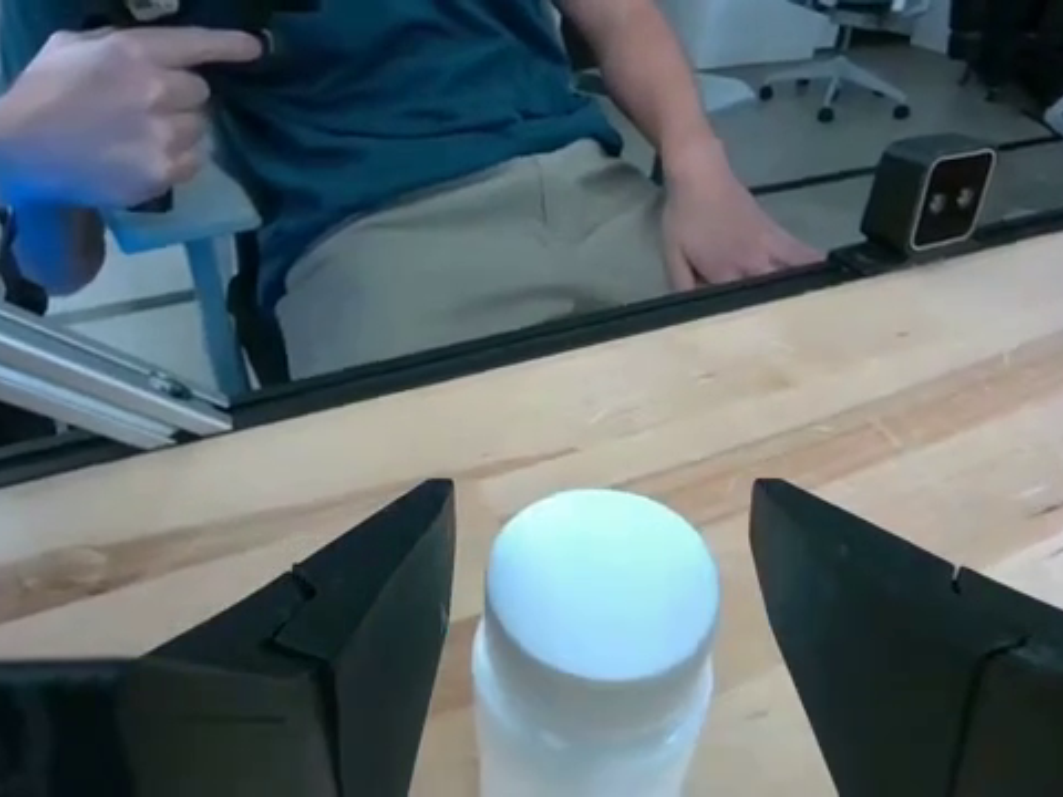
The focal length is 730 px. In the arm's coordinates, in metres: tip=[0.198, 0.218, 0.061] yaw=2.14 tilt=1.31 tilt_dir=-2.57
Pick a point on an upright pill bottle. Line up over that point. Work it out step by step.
Upright pill bottle: at (596, 625)
Spot straight below the gripper: (618, 536)
Gap right in the picture ≈ -0.005 m
Gap up in the picture ≈ -0.015 m
Picture right, in the arm's axes = (cos(yaw), sin(yaw)) = (cos(2.14), sin(2.14)) = (-0.539, 0.842)
Picture up, in the arm's axes = (-sin(yaw), cos(yaw)) = (-0.842, -0.539)
Move = gap right · picture right + gap up · picture up = -0.005 · (-0.539, 0.842) + (-0.015) · (-0.842, -0.539) = (0.015, 0.004) m
New position = tip + move = (0.198, 0.218) + (0.015, 0.004) = (0.213, 0.222) m
Length of the move = √(0.015² + 0.004²) = 0.016 m
Lined up to begin with (within 0.02 m)? 0.016 < 0.02, so yes
